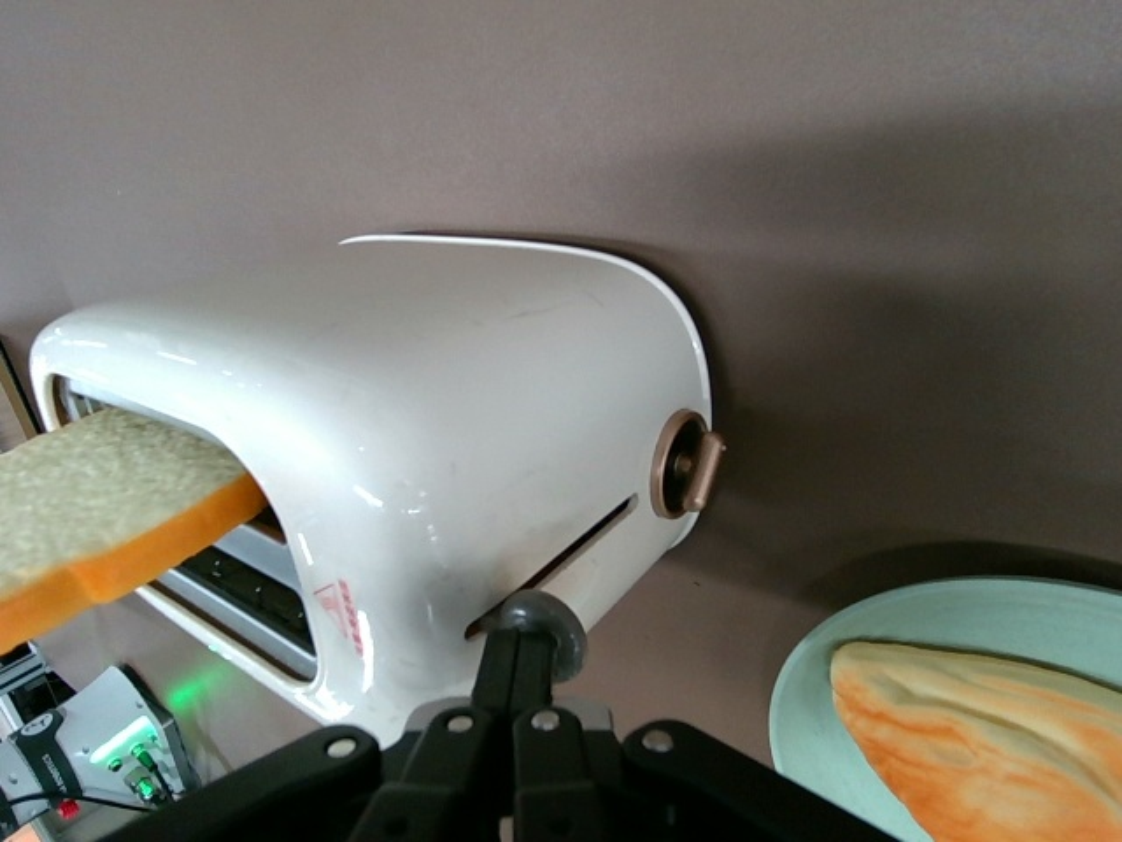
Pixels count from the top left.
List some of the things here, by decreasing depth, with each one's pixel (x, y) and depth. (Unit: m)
- light green plate: [1068, 627]; 0.223 m
- bread slice: [977, 748]; 0.221 m
- bread slice: [95, 509]; 0.196 m
- white toaster: [433, 430]; 0.161 m

